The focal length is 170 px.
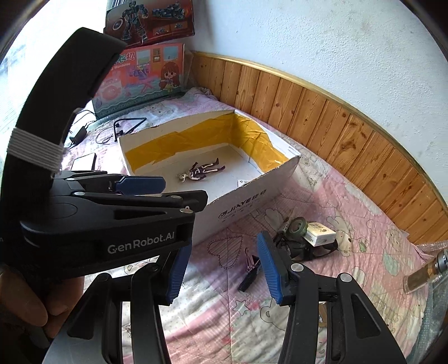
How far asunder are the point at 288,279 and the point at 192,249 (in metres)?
0.241

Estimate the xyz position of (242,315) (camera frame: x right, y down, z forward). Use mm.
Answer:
(32, 197, 222)

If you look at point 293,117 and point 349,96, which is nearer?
point 349,96

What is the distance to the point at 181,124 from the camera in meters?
0.374

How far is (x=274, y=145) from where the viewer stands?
38.3cm

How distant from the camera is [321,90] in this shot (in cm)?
42.2

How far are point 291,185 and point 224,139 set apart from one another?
0.746 ft

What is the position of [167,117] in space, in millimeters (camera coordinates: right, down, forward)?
(-213, -290, 608)

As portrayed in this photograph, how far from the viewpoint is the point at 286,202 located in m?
0.390

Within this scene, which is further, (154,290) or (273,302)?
(273,302)

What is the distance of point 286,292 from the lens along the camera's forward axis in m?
0.065

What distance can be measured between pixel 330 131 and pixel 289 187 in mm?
276

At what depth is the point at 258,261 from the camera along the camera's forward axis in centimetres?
28.4

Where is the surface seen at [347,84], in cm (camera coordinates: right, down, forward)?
(38.4, -33.0, 34.5)

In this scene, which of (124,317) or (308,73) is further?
(308,73)

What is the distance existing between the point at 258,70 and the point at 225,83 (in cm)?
19.7

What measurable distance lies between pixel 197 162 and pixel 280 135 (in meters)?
0.369

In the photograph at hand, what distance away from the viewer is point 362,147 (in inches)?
15.95

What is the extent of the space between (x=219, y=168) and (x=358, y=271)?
17.07 inches

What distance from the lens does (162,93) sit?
73.5cm

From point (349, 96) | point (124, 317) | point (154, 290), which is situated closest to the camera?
point (154, 290)

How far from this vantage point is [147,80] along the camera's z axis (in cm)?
63.0

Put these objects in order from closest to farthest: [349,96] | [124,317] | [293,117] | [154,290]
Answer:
[154,290] → [124,317] → [349,96] → [293,117]
